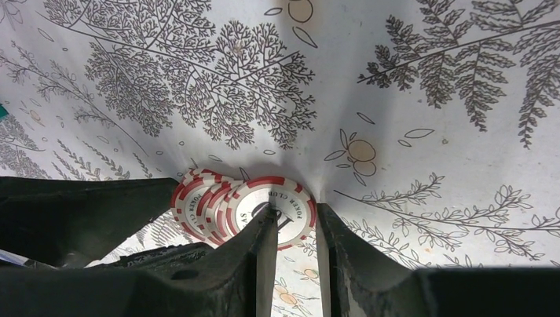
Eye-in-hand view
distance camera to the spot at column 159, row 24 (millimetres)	132
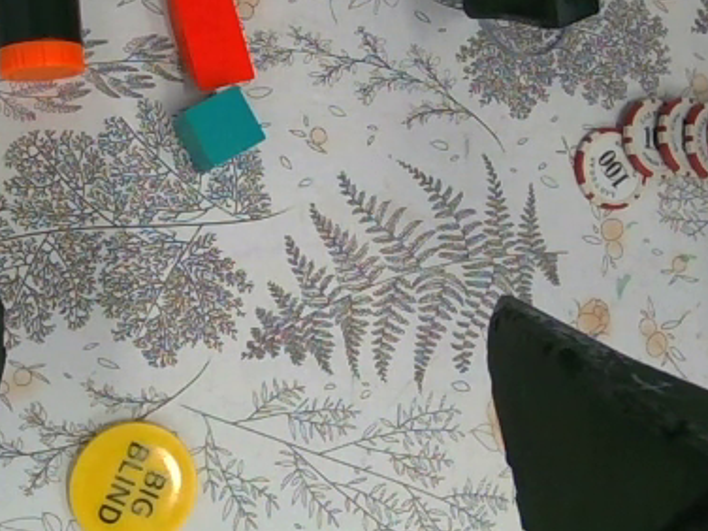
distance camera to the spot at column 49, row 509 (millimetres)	308
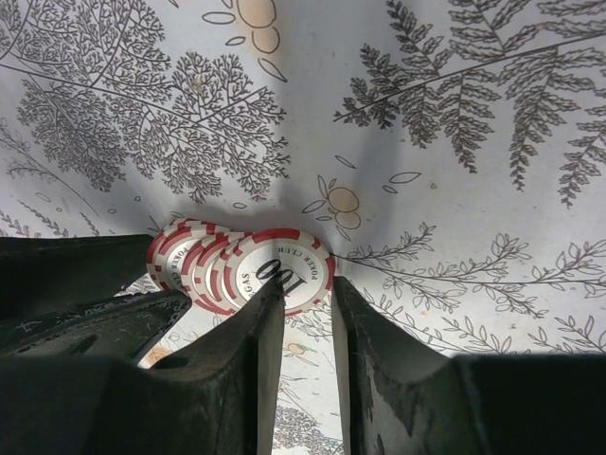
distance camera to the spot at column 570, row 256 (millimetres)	113
